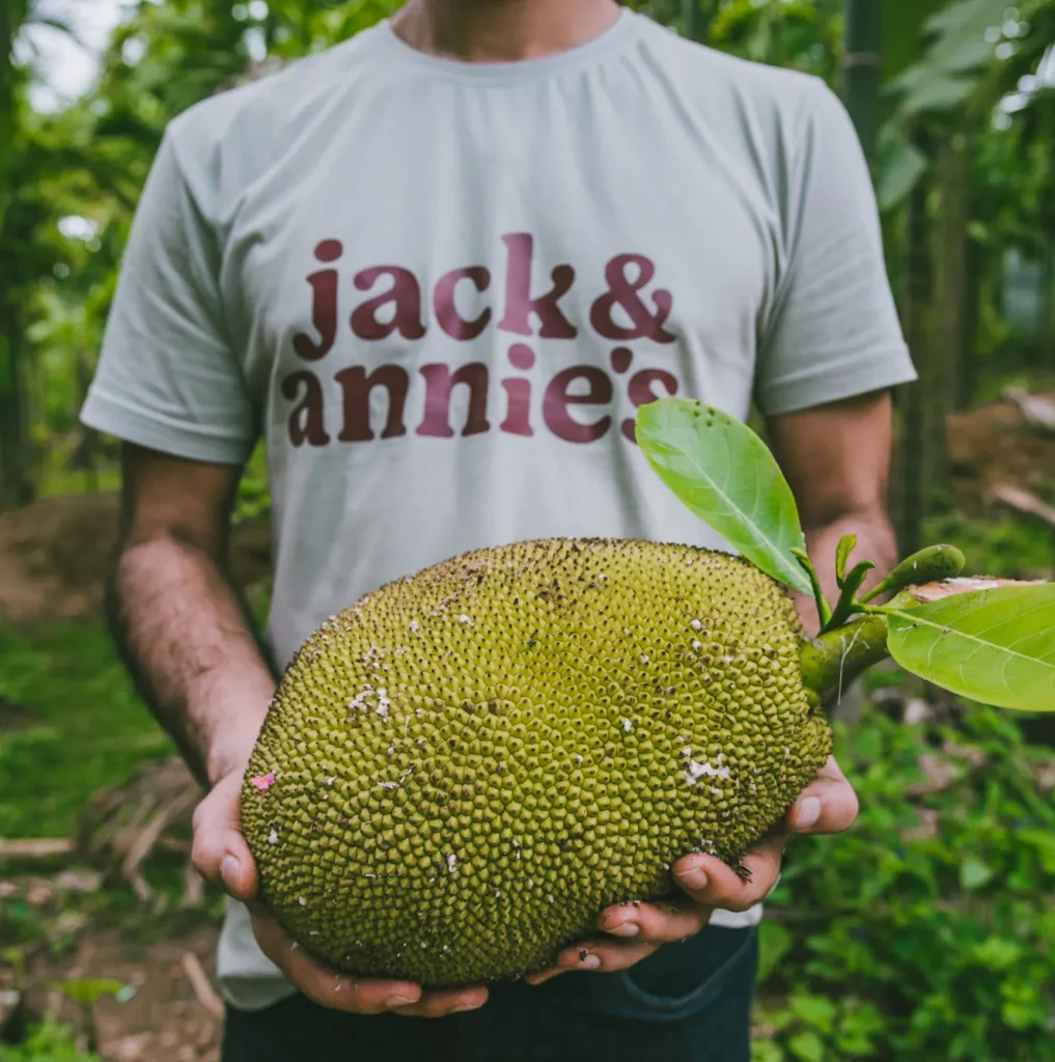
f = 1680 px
Checking: how far is the jackfruit from my camera right now (cm)?
=> 93.0 cm.
Tell me the distance between the camera and the light gray t-shirt. Measure in cm.
=> 110.8 cm.
Depth estimate for pixel column 800, row 418, please. Measure in cm.
=> 115.2 cm.
Find the real distance, not the image one, between the jackfruit near column 522, row 752 and the light gray t-shirt near column 484, row 301. Measure in cm.
=> 32.8 cm.
How far is pixel column 807, row 154 from me, looking through this camera (cm)?
=> 112.3 cm.
